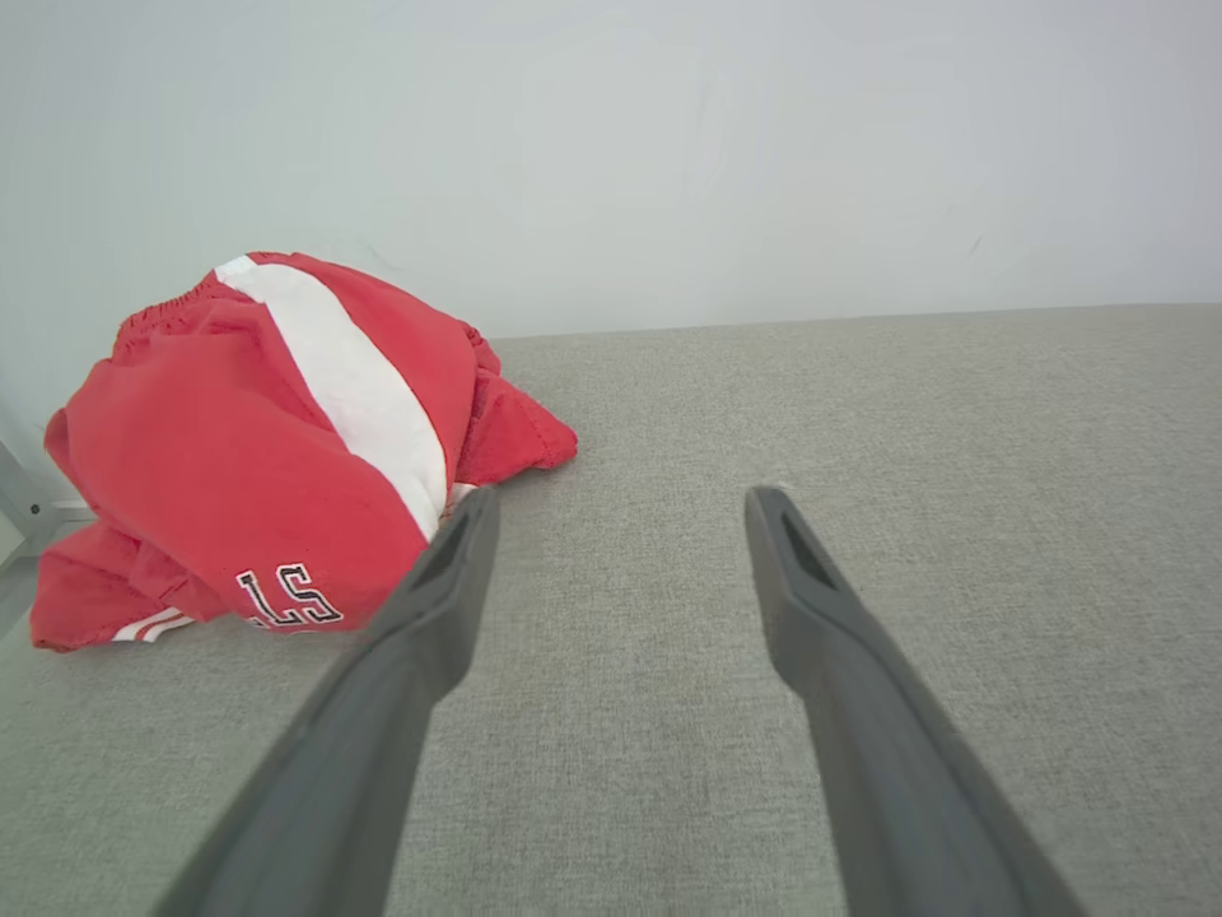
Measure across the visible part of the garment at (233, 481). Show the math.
Real span ≈ 21.7 cm
Edge pixels: (34, 642), (442, 313)
Apparent span = √((442 − 34)² + (642 − 313)²) = 524 px
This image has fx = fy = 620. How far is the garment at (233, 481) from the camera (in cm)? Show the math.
Distance from the camera = focal length × real span ÷ apparent span = 620 × 21.7 ÷ 524 = 25.7 cm
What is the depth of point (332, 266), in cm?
30.4
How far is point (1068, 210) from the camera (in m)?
0.556
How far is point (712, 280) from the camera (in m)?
0.595
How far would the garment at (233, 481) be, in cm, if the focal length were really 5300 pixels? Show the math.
Distance from the camera = focal length × real span ÷ apparent span = 5300 × 21.7 ÷ 524 = 219.5 cm
